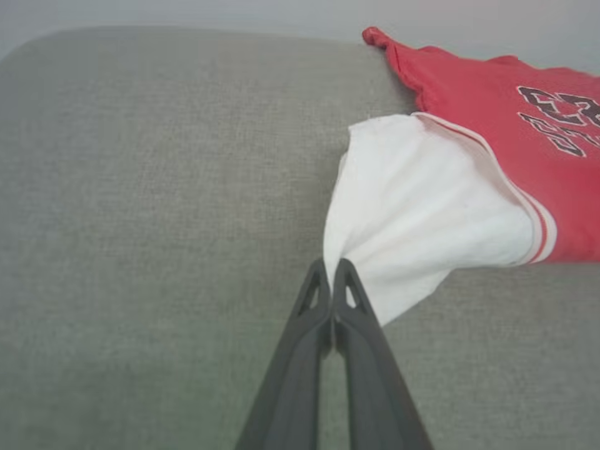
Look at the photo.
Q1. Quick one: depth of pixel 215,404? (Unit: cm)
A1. about 14.6 cm

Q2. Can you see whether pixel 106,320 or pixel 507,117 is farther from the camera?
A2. pixel 507,117

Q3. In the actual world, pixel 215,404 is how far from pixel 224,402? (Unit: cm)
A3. about 0.4 cm

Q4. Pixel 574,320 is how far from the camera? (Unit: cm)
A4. about 16.5 cm

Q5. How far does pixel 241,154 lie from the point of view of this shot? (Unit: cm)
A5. about 22.2 cm

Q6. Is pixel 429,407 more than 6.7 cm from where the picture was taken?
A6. yes

